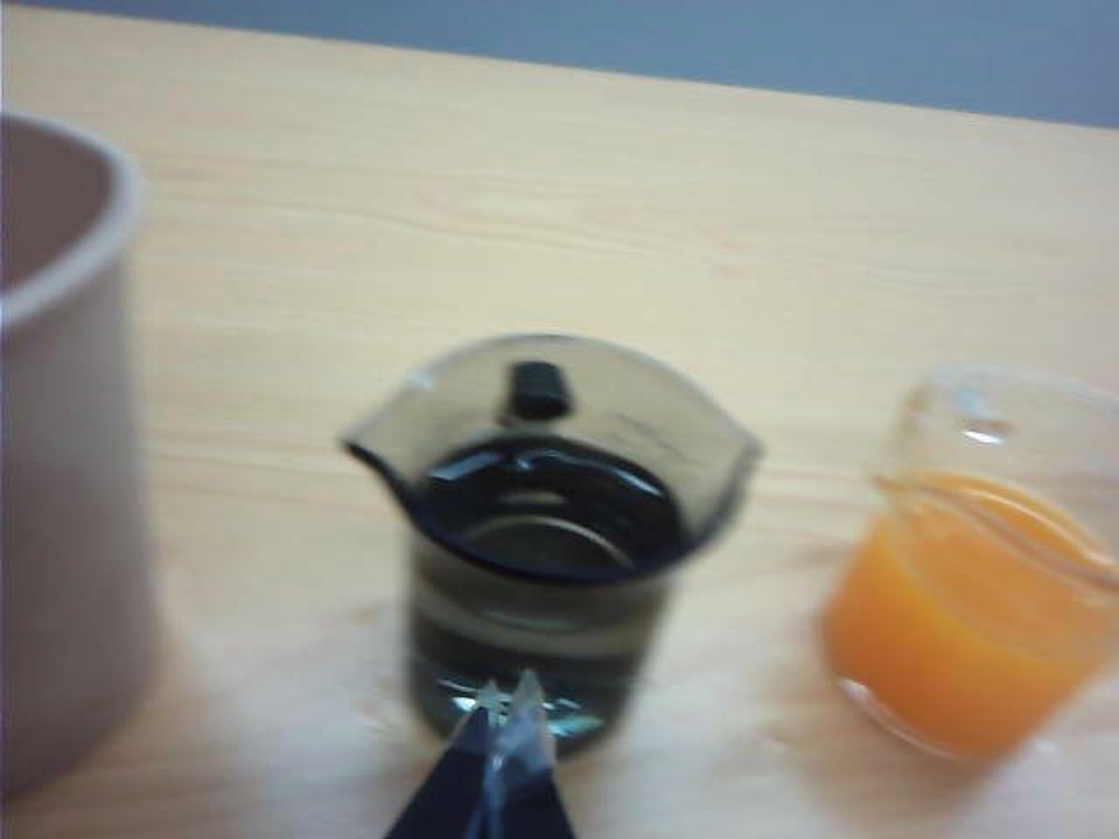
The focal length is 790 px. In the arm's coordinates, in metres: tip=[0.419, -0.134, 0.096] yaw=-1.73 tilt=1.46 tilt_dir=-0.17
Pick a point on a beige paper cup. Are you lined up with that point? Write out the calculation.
Beige paper cup: pixel (62, 455)
Going straight down, the gripper lands: below the picture
Gap right in the picture ~ -0.059 m
Gap up in the picture ~ 0.024 m
Picture right, in the arm's axes = (cos(yaw), sin(yaw)) = (cos(-1.73), sin(-1.73)) = (-0.159, -0.987)
Picture up, in the arm's axes = (-sin(yaw), cos(yaw)) = (0.987, -0.159)
Move = gap right * picture right + gap up * picture up = -0.059 * (-0.159, -0.987) + 0.024 * (0.987, -0.159) = (0.033, 0.054) m
Goal = tip + move = (0.419, -0.134) + (0.033, 0.054) = (0.452, -0.080) m
Distance to move = sqrt(0.033**2 + 0.054**2) = 0.063 m
Lined up (within 0.02 m)? 0.063 >= 0.02, so no
